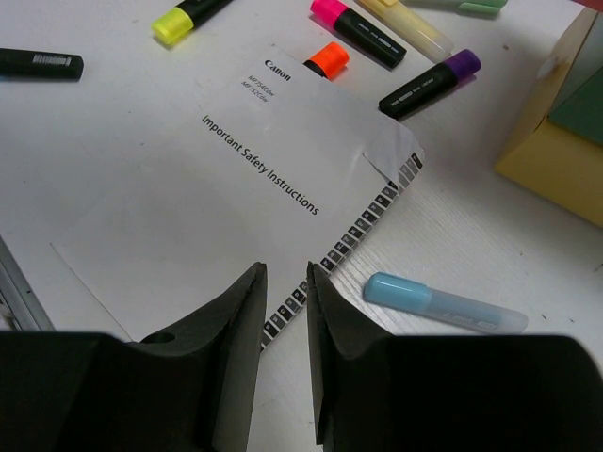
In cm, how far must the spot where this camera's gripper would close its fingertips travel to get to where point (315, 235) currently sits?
12.9

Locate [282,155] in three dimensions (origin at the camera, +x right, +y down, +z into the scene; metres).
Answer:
(-0.016, -0.062, 0.301)

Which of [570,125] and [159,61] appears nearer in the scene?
[570,125]

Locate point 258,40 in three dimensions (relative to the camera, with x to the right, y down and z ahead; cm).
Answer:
(-4.3, -19.1, 36.5)

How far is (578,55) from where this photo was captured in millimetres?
265

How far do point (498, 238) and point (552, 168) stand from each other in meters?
0.07

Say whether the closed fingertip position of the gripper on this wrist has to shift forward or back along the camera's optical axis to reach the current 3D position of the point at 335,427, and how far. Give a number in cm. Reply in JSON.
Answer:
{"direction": "back", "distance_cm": 7.9}

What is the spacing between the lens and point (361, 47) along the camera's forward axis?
36.2 cm

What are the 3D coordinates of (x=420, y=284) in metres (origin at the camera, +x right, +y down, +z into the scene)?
(0.089, 0.040, 0.274)

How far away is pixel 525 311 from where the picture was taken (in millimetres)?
287

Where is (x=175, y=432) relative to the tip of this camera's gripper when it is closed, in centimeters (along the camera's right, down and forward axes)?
(-1.4, 1.5, -9.2)

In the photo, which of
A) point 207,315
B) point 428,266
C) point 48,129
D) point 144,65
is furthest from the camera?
point 144,65

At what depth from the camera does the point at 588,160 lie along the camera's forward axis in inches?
10.26

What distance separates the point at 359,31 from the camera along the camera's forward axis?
0.35 m

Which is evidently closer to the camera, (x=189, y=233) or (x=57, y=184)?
(x=189, y=233)

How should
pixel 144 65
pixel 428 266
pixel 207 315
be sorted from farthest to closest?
pixel 144 65
pixel 428 266
pixel 207 315

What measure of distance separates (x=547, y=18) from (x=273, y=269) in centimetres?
39.1

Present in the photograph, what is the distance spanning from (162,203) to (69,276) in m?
0.09

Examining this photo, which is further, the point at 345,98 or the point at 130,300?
the point at 345,98

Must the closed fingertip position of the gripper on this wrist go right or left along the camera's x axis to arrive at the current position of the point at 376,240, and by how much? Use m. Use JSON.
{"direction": "right", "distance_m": 0.067}

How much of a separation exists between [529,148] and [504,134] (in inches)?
2.63

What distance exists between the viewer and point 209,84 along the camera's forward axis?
1.138 ft

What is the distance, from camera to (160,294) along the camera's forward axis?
277 millimetres

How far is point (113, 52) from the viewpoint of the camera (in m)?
0.36

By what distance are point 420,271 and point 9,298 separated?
32.1cm

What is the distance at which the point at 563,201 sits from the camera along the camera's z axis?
0.30 meters

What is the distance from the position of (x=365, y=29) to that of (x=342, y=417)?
0.37 meters
